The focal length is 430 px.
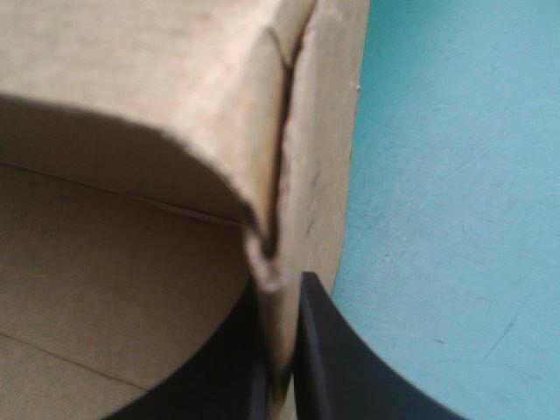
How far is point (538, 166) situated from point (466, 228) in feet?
0.208

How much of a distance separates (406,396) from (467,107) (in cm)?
26.1

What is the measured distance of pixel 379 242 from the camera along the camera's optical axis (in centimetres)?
24.8

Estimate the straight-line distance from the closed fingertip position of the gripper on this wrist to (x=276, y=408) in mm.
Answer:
29

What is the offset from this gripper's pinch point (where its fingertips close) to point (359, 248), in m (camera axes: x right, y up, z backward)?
(0.045, -0.001, -0.126)

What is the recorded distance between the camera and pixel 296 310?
0.097m

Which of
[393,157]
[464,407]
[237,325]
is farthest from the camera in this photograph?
[393,157]

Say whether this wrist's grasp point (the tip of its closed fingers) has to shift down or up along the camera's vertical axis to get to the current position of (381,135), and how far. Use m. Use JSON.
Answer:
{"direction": "up", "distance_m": 0.068}

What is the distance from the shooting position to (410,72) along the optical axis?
1.003 ft

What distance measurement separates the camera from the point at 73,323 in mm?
219

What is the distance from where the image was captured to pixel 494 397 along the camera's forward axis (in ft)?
0.679

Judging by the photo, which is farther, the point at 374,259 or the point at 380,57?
the point at 380,57

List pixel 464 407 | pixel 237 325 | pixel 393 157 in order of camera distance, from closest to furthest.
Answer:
pixel 237 325
pixel 464 407
pixel 393 157

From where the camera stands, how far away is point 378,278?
9.39 inches

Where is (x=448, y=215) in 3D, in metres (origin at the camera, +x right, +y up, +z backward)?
(0.099, -0.015, -0.253)

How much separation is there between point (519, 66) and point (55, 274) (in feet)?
1.044

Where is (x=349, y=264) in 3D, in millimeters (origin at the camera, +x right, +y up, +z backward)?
(40, -42, -244)

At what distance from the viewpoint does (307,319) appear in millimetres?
92

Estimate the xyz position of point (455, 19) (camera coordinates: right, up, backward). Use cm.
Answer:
(13.2, 12.7, -32.6)

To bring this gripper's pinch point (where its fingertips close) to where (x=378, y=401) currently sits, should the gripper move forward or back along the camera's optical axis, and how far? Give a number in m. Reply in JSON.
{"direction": "back", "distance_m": 0.058}

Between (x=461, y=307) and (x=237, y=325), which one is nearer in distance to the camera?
(x=237, y=325)

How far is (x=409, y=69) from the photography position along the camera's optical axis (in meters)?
0.307

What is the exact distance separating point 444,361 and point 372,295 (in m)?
0.046

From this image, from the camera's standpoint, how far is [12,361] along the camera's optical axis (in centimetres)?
22.0

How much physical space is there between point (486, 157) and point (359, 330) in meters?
0.135

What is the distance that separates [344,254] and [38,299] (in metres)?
0.163
